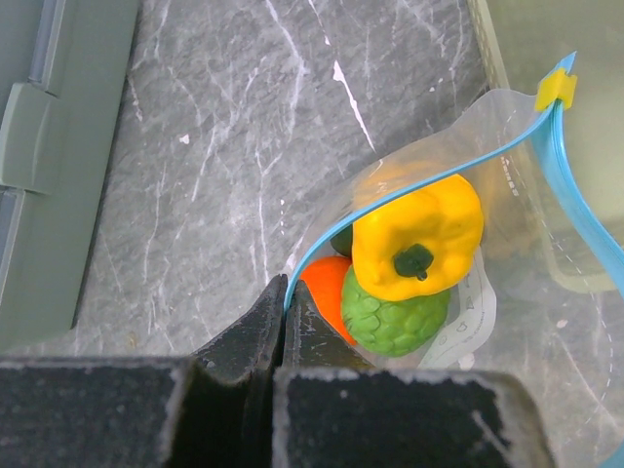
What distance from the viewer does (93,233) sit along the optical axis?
48.0cm

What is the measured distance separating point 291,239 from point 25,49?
0.291 m

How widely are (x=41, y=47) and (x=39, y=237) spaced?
17.4 centimetres

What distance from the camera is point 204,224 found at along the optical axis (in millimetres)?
439

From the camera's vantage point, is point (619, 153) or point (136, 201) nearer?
point (619, 153)

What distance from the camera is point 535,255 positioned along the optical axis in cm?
34.5

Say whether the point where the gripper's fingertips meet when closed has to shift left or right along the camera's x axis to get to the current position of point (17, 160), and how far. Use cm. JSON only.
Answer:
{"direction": "left", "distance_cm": 24.5}

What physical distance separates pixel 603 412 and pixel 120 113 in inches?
21.65

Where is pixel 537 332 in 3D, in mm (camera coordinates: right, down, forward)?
(182, 80, 339)

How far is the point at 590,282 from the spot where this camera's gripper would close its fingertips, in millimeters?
211

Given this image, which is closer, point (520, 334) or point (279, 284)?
point (279, 284)

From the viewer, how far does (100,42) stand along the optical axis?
433 mm

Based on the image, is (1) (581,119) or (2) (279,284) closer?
(2) (279,284)

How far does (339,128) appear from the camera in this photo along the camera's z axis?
405 mm

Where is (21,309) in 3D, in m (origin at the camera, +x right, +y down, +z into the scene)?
(-0.277, 0.072, 0.395)

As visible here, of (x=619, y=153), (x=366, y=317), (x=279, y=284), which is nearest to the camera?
(x=279, y=284)

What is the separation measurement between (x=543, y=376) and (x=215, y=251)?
315mm

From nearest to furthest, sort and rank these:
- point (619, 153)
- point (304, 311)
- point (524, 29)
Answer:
point (304, 311) → point (619, 153) → point (524, 29)

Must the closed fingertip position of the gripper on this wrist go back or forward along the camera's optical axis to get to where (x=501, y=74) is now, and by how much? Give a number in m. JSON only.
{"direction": "forward", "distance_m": 0.139}

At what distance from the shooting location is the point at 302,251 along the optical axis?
0.393 metres

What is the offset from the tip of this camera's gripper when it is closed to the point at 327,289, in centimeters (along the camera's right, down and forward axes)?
(1.9, 2.4, 17.2)

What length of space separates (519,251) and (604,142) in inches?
4.25

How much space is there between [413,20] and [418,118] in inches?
3.73

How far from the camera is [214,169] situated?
44.1 centimetres

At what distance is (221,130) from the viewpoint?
0.443 meters

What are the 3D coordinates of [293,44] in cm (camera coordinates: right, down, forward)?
(-1.8, -19.3, 42.8)

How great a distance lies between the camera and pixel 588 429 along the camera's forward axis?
1.058 feet
